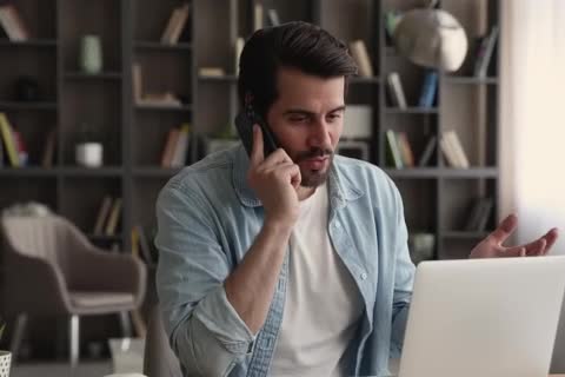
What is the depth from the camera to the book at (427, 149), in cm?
956.6
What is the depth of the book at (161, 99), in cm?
910.0
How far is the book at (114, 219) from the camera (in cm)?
923.1
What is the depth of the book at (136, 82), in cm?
911.9
